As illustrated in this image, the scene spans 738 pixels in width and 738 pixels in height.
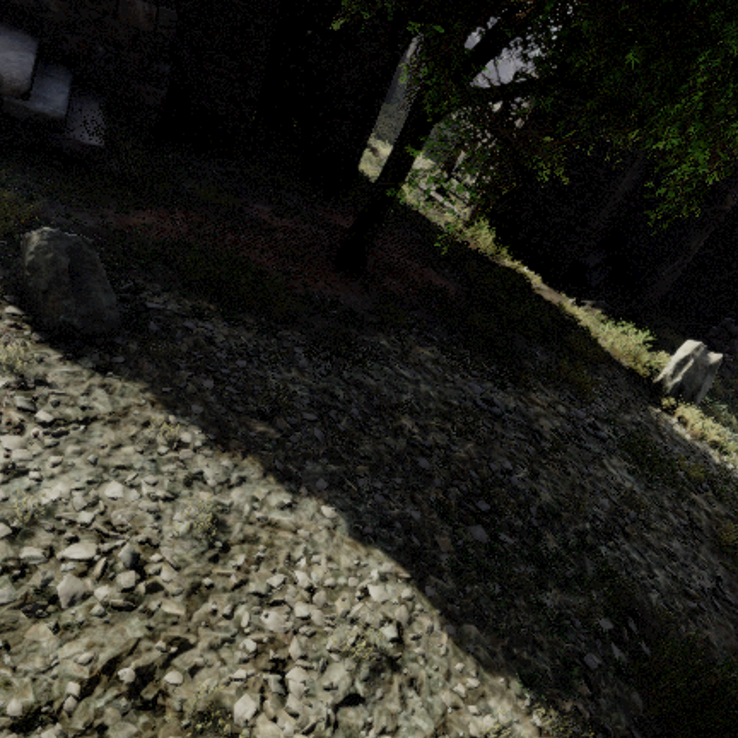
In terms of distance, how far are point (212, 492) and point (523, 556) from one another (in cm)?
345

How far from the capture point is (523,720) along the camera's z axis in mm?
4252

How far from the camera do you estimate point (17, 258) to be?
6420mm

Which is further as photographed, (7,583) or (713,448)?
(713,448)

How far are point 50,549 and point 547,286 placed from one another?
45.9 feet

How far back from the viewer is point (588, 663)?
5.04m

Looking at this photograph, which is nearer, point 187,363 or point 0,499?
point 0,499

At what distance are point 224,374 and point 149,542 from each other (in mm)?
2539

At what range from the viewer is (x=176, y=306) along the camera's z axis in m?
7.00

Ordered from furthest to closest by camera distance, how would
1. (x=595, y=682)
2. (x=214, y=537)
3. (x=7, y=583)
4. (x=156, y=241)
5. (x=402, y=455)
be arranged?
1. (x=156, y=241)
2. (x=402, y=455)
3. (x=595, y=682)
4. (x=214, y=537)
5. (x=7, y=583)

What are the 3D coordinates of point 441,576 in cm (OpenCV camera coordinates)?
(70, 204, 516)

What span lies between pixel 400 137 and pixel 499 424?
16.2ft

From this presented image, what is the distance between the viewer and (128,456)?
4.67 m

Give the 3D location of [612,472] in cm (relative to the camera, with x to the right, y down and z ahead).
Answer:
(376, 166, 858)

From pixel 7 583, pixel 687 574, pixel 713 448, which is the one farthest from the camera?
pixel 713 448

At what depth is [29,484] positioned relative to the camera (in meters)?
4.02

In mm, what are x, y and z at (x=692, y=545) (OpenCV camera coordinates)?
(4663, 2597, 7907)

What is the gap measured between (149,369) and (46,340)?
3.32 feet

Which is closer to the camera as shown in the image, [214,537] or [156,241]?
[214,537]

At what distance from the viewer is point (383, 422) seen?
6888 mm

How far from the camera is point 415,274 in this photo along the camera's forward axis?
11861mm

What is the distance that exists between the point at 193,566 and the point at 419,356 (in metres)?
5.52

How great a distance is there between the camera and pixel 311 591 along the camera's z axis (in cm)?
434
